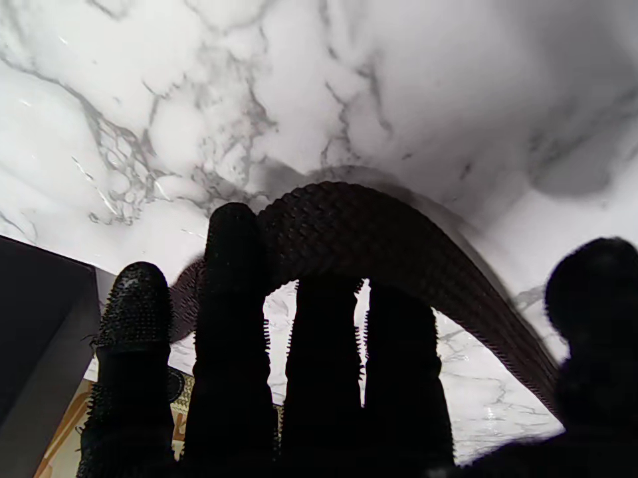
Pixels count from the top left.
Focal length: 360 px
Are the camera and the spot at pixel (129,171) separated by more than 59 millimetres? Yep
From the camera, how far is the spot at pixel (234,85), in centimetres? 10.7 centimetres.
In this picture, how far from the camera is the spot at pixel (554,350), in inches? 7.8 inches, roughly.
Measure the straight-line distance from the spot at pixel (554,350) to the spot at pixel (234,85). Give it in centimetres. That's roughly 20.6 centimetres.
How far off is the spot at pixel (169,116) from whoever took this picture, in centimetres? 11.8 centimetres.
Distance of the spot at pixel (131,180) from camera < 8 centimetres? Nope
